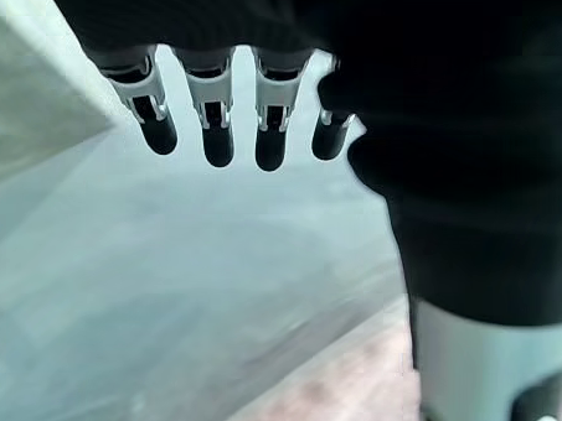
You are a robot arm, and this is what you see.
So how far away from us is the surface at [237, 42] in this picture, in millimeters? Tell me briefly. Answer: Estimated at 86 mm.
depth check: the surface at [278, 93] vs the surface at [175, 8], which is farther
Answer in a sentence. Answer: I think the surface at [278, 93].
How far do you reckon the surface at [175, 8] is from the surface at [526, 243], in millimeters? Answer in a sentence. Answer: That's roughly 77 mm.
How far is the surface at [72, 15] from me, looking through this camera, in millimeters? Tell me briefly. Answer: Maybe 80 mm.
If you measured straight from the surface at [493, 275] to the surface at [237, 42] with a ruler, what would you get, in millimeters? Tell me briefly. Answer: About 70 mm.
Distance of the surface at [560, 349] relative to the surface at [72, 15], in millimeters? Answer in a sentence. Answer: I'd say 118 mm.
